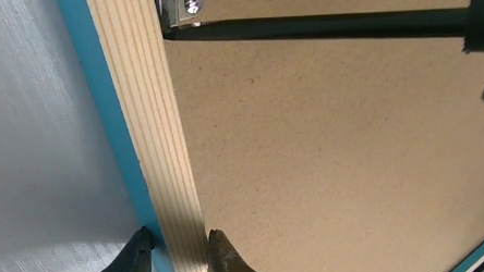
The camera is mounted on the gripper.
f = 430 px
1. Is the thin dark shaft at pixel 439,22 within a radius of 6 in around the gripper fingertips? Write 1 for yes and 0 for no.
1
